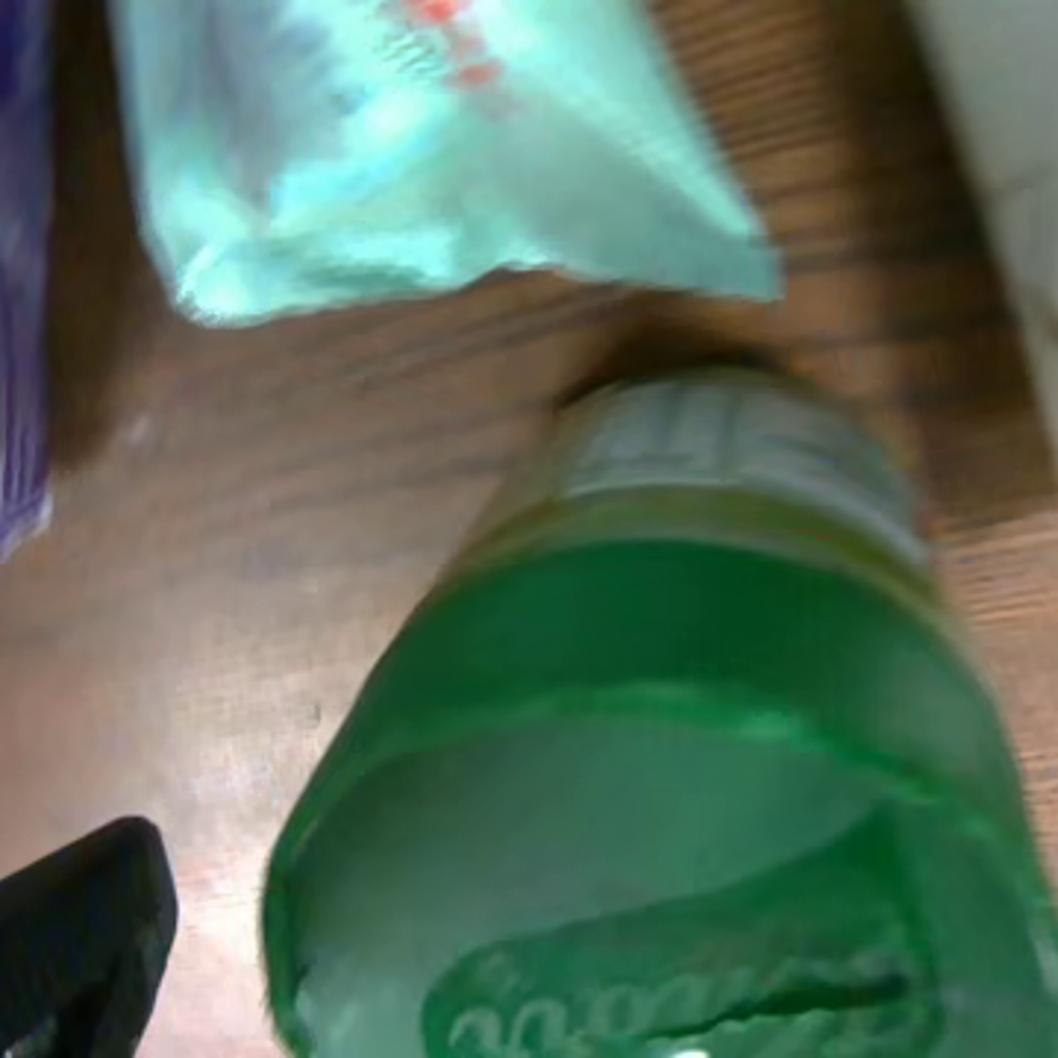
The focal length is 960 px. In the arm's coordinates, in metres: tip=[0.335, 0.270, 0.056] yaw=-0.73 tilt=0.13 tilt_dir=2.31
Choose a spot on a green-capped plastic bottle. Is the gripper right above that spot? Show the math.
Green-capped plastic bottle: at (656, 847)
Where the gripper would land: (636, 876)
Gap right in the image ≈ 0.005 m
Gap up in the image ≈ 0.017 m
Image right, in the arm's axes = (cos(yaw), sin(yaw)) = (cos(-0.73), sin(-0.73)) = (0.745, -0.667)
Image up, in the arm's axes = (-sin(yaw), cos(yaw)) = (0.667, 0.745)
Move = gap right × image right + gap up × image up = 0.005 × (0.745, -0.667) + 0.017 × (0.667, 0.745) = (0.015, 0.009) m
Goal = tip + move = (0.335, 0.270) + (0.015, 0.009) = (0.350, 0.279) m
Length of the move = √(0.015² + 0.009²) = 0.017 m
Lined up (within 0.02 m)? 0.017 < 0.02, so yes
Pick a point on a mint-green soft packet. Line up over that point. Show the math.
Mint-green soft packet: at (395, 145)
Where the gripper would land: (636, 876)
Gap right in the image ≈ -0.026 m
Gap up in the image ≈ 0.067 m
Image right, in the arm's axes = (cos(yaw), sin(yaw)) = (cos(-0.73), sin(-0.73)) = (0.745, -0.667)
Image up, in the arm's axes = (-sin(yaw), cos(yaw)) = (0.667, 0.745)
Move = gap right × image right + gap up × image up = -0.026 × (0.745, -0.667) + 0.067 × (0.667, 0.745) = (0.025, 0.067) m
Goal = tip + move = (0.335, 0.270) + (0.025, 0.067) = (0.360, 0.337) m
Length of the move = √(0.025² + 0.067²) = 0.072 m
Lined up to begin with (within 0.02 m)? 0.072 ≥ 0.02, so no
